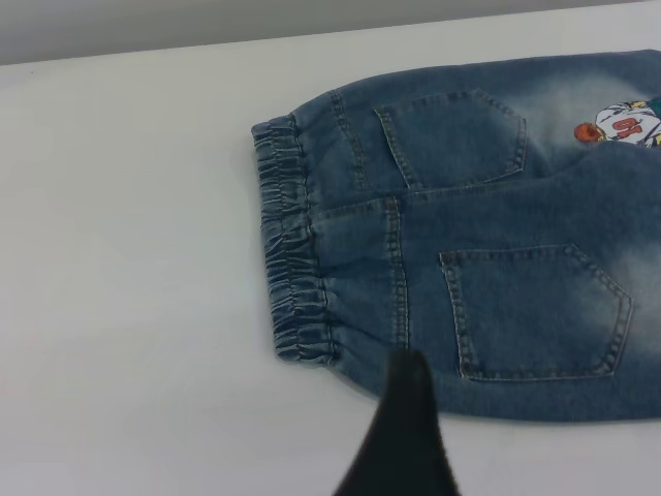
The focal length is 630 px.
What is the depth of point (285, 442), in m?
0.441
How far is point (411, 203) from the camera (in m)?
0.521
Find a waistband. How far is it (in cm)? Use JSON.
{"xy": [296, 291], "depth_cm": 49.0}
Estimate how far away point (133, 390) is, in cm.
46.3
